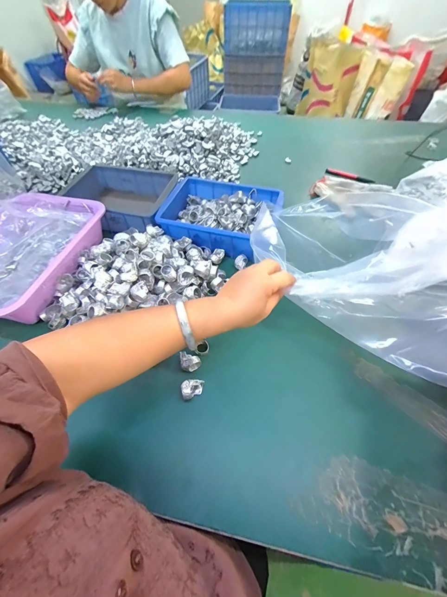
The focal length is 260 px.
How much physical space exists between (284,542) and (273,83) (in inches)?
111.67

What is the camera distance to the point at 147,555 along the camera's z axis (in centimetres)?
20.1

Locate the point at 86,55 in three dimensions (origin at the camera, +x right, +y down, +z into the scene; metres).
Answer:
(-0.573, -1.016, 1.084)

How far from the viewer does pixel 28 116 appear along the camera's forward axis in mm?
1042

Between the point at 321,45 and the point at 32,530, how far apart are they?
2.642 metres

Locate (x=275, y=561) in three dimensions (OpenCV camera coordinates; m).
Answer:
(0.159, 0.799, 0.789)

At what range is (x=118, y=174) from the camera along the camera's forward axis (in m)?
0.669

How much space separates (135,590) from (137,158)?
0.827 m

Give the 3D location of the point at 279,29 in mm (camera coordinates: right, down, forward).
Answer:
(425, -2027, 1956)

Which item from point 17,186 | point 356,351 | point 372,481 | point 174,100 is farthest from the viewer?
point 174,100

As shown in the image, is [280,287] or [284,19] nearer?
[280,287]

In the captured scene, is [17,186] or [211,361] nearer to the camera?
[211,361]

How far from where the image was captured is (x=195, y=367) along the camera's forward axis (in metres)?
0.403

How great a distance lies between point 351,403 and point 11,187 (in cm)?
81.4

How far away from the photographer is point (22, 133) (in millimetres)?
906

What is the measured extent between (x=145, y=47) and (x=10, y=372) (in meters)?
1.311

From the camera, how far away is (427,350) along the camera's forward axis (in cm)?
35.6

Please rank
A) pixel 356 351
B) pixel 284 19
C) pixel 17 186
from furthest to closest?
pixel 284 19, pixel 17 186, pixel 356 351

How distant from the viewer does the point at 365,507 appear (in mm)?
304

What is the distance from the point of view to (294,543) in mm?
286

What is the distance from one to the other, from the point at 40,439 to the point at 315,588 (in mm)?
1031

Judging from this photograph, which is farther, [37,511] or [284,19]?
[284,19]

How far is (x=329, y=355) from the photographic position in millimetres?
413
